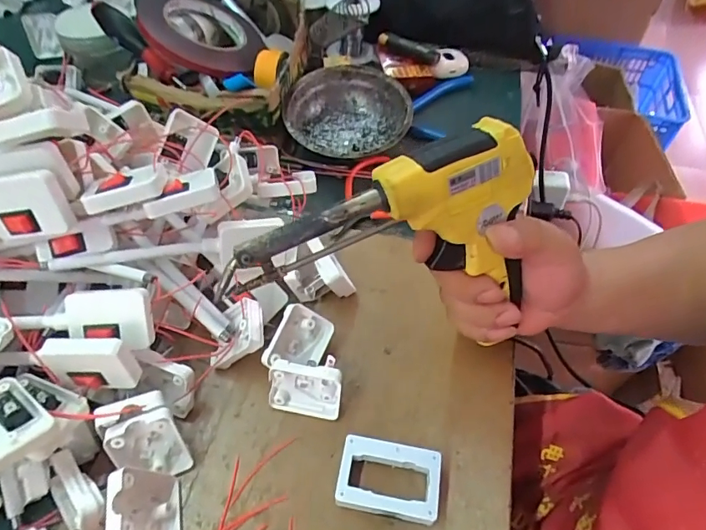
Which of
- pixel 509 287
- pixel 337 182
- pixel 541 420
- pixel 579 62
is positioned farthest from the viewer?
pixel 579 62

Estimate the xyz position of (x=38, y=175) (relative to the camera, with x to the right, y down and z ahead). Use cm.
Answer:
(-17.7, -5.0, 26.4)

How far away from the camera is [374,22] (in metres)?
0.588

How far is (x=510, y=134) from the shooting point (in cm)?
25.6

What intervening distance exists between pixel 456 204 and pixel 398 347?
13.5 cm

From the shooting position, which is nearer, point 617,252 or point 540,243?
point 540,243

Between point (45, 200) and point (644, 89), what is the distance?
5.852 ft

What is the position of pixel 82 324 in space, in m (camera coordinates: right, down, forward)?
(-0.165, 0.036, 0.286)

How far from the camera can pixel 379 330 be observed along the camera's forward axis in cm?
36.5

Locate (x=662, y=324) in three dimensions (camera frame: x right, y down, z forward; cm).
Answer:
(23.4, 4.5, 35.8)

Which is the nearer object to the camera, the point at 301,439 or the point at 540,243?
the point at 540,243

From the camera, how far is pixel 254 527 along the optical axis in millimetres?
281

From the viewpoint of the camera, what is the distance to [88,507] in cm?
25.4

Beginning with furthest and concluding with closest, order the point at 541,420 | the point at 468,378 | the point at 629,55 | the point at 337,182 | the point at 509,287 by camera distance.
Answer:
the point at 629,55, the point at 337,182, the point at 541,420, the point at 468,378, the point at 509,287

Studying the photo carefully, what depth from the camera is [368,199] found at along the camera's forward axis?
25.7 cm

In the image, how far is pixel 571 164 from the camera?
0.670 m

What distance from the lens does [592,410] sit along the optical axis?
0.416 meters

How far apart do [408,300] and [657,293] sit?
0.183 m

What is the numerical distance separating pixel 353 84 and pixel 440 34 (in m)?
0.214

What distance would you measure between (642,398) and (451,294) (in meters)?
0.774

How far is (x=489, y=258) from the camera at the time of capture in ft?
0.957

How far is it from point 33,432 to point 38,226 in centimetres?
11.8

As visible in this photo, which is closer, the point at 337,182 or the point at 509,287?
the point at 509,287
